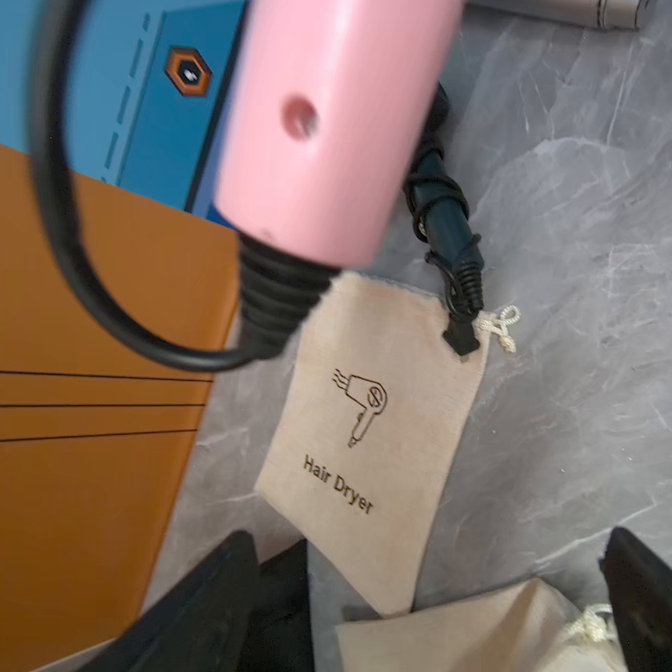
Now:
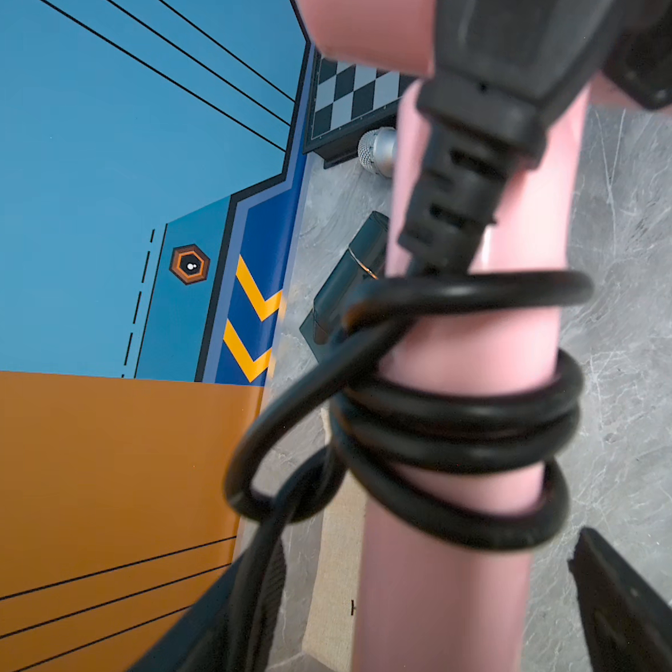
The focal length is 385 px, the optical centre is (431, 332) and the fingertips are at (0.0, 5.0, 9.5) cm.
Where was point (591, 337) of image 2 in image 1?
[618, 225]
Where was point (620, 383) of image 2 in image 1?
[638, 282]
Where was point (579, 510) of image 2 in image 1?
[552, 411]
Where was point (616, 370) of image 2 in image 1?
[638, 266]
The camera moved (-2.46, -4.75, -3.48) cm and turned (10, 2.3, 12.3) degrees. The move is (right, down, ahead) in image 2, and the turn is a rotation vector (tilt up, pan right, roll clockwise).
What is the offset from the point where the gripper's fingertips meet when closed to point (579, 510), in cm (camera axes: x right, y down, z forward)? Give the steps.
In image 1: (552, 411)
Lens distortion: small, but non-square pixels can throw off triangulation
Depth by eye ≈ 28.4 cm
Right of the camera ≈ 10.9 cm
Down from the camera ≈ 12.3 cm
From the fingertips = (right, down, depth) - fingertips = (10.9, 12.3, 28.4) - (0.0, 5.0, 9.5) = (10.9, 7.3, 18.9) cm
If I closed now, would that point be between the fingertips? no
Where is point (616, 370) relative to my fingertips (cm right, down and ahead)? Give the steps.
In image 1: (638, 266)
Lens distortion: small, but non-square pixels can throw off triangulation
Depth by eye ≈ 28.4 cm
Right of the camera ≈ 13.7 cm
Down from the camera ≈ 2.6 cm
From the fingertips = (right, down, depth) - fingertips = (13.7, 2.6, 28.4) - (0.0, 5.0, 9.5) = (13.7, -2.4, 18.9) cm
If I closed now, would that point be between the fingertips? no
